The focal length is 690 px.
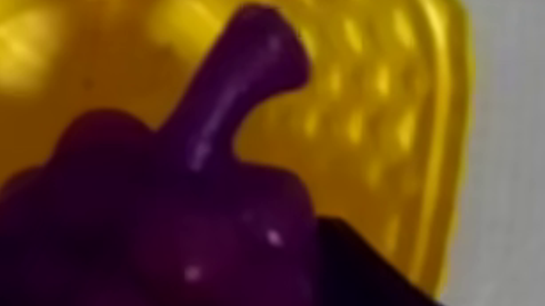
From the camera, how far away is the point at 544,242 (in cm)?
32.1

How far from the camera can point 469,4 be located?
29.4cm

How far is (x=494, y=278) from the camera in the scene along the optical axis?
1.028ft

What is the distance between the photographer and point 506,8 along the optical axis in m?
0.30
